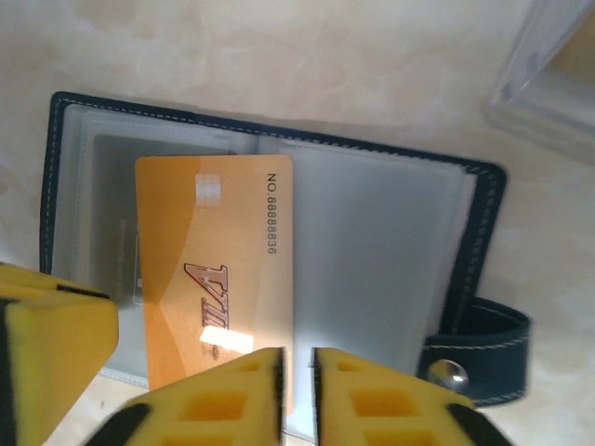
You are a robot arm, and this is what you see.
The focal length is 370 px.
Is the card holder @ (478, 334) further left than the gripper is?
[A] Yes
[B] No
B
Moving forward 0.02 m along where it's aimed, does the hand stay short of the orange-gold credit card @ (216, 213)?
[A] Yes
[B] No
A
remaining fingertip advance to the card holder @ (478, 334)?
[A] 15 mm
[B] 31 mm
A
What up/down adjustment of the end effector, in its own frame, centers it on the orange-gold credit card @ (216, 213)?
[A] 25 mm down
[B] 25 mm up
B
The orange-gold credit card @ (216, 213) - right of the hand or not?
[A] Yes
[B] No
B
